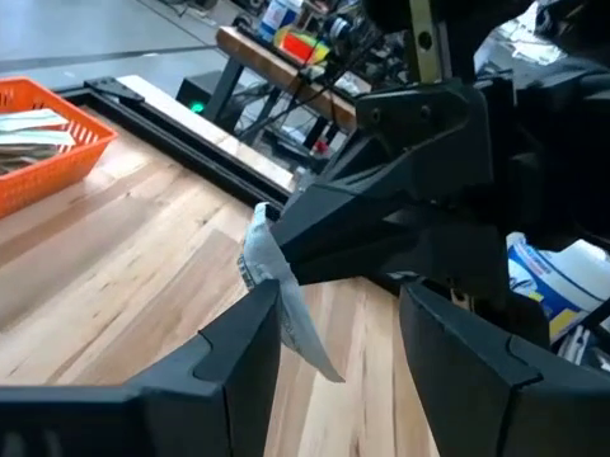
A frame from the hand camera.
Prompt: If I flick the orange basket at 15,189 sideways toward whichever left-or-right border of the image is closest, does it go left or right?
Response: left

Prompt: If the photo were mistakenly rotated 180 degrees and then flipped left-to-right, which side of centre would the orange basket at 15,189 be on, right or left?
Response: left

